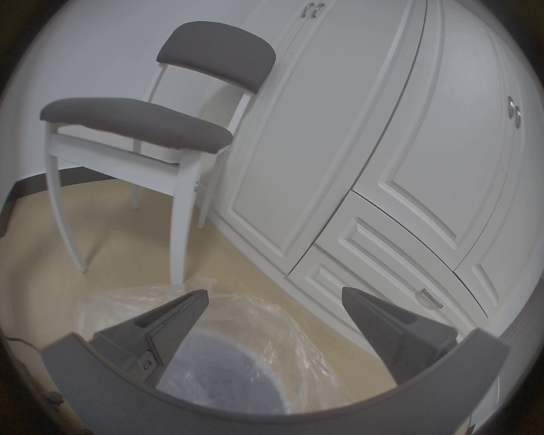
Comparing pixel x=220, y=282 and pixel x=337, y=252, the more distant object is pixel x=220, y=282.
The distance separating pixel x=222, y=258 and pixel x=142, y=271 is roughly 11.7in.
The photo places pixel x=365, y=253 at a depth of 13.8in.
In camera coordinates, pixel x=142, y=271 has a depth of 14.0in.
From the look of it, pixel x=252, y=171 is 20.0in from the camera.
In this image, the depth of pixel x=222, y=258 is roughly 22.2in.
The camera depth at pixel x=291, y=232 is 18.6in.
